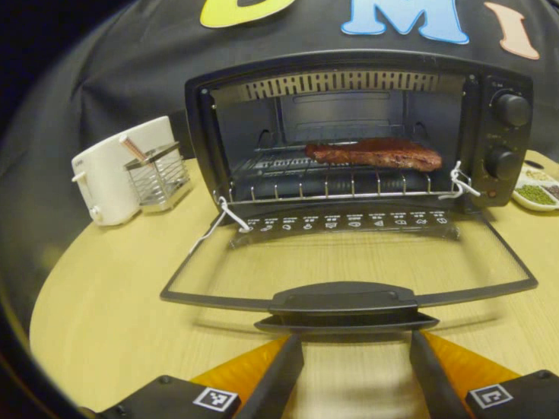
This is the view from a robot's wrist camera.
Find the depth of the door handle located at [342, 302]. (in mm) 124
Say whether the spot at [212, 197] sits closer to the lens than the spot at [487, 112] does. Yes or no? no
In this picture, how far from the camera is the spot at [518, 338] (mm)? 82
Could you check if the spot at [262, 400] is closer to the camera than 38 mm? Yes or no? no
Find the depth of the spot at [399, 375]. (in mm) 101
